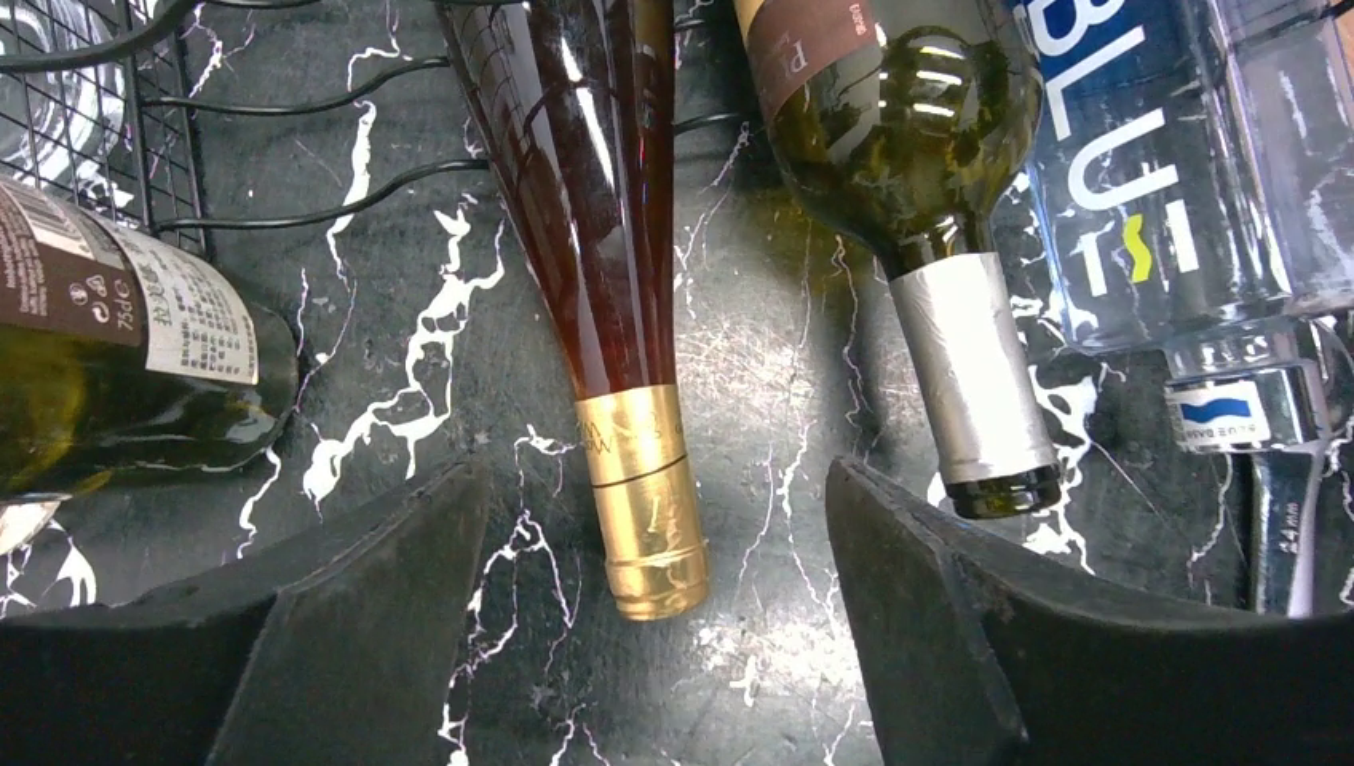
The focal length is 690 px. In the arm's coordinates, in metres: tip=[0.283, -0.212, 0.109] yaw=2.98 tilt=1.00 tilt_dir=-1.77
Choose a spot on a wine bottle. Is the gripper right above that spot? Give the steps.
Wine bottle: at (147, 363)
Spot straight below the gripper: (647, 472)
Gap right in the picture ≈ -0.115 m
Gap up in the picture ≈ 0.025 m
Picture right, in the arm's axes = (cos(yaw), sin(yaw)) = (cos(2.98), sin(2.98)) = (-0.987, 0.161)
Picture up, in the arm's axes = (-sin(yaw), cos(yaw)) = (-0.161, -0.987)
Move = gap right × picture right + gap up × picture up = -0.115 × (-0.987, 0.161) + 0.025 × (-0.161, -0.987) = (0.109, -0.043) m
Goal = tip + move = (0.283, -0.212) + (0.109, -0.043) = (0.392, -0.255) m
Length of the move = √(0.109² + (-0.043)²) = 0.117 m
Lined up (within 0.02 m)? 0.117 ≥ 0.02, so no
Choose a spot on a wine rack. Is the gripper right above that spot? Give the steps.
Wine rack: at (120, 166)
Spot straight below the gripper: (647, 472)
Gap right in the picture ≈ -0.183 m
Gap up in the picture ≈ 0.106 m
Picture right, in the arm's axes = (cos(yaw), sin(yaw)) = (cos(2.98), sin(2.98)) = (-0.987, 0.161)
Picture up, in the arm's axes = (-sin(yaw), cos(yaw)) = (-0.161, -0.987)
Move = gap right × picture right + gap up × picture up = -0.183 × (-0.987, 0.161) + 0.106 × (-0.161, -0.987) = (0.164, -0.134) m
Goal = tip + move = (0.283, -0.212) + (0.164, -0.134) = (0.447, -0.346) m
Length of the move = √(0.164² + (-0.134)²) = 0.212 m
Lined up (within 0.02 m)? 0.212 ≥ 0.02, so no
